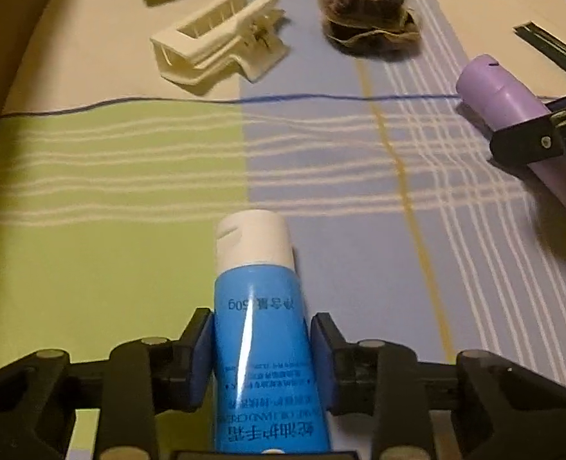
The range from the camera to the checked tablecloth seen at column 120, row 154 is 22.3 centimetres.
The range from the camera to the dark velvet scrunchie seen at column 365, row 9 is 25.2 centimetres.
The surface at column 410, row 189 appears at a camera distance of 21.9 centimetres.
Looking through the camera, the white cap seen at column 255, row 242 is about 15.4 centimetres away.
Seen from the camera, the surface at column 271, row 14 lies at a depth of 27.0 centimetres.
The surface at column 279, row 94 has a depth from the camera of 25.0 centimetres.
The distance separating the checked tablecloth seen at column 120, row 154 and the white cap seen at column 255, row 242 is roughly 10.6 centimetres.
